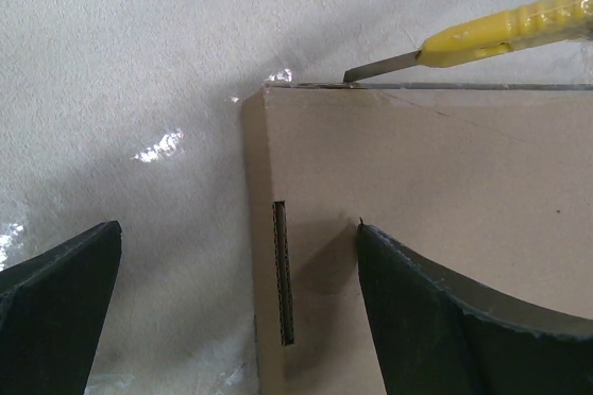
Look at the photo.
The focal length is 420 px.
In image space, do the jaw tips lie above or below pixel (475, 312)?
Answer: The jaw tips appear above pixel (475, 312) in the frame.
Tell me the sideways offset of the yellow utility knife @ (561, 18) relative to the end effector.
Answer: It's 8.2 centimeters right.
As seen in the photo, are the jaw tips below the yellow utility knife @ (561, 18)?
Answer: Yes.
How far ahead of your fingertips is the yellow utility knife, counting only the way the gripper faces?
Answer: 1.2 centimeters forward.
